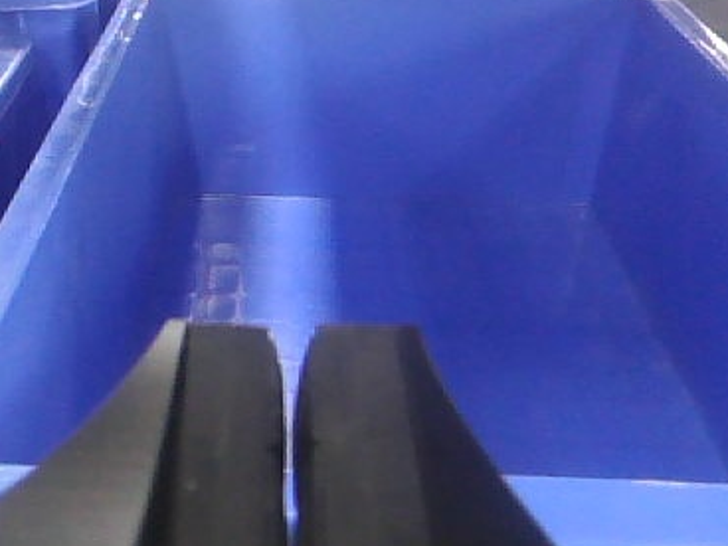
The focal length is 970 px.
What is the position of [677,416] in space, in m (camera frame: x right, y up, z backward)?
(0.161, -0.073, -0.546)

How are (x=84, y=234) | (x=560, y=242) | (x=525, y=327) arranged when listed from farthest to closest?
(x=560, y=242) → (x=525, y=327) → (x=84, y=234)

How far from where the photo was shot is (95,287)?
1.466 feet

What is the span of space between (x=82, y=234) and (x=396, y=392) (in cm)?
34.5

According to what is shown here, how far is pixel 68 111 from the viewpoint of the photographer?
0.445 meters

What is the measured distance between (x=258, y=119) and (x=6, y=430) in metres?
0.395

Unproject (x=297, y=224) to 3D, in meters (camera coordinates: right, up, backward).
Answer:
(-0.047, 0.034, -0.686)

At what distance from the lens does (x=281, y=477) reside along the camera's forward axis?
3.68 inches

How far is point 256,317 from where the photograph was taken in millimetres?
594

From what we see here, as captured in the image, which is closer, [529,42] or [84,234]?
[84,234]

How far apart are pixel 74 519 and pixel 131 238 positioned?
1.509ft

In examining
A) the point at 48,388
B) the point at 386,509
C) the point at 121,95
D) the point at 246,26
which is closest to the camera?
the point at 386,509

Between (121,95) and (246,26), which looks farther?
(246,26)

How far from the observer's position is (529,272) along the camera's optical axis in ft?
2.153

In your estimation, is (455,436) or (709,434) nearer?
(455,436)

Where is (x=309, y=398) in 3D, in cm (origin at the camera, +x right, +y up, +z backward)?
(-0.6, -1.3, -10.0)

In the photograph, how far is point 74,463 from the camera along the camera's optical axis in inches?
3.36

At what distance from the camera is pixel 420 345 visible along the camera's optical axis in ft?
0.369

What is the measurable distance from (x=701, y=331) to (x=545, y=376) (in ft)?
0.277

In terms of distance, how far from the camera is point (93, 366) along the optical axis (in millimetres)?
443

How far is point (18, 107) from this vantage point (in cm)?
50.4

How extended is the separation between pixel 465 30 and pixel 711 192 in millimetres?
201

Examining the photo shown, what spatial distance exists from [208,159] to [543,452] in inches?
12.46
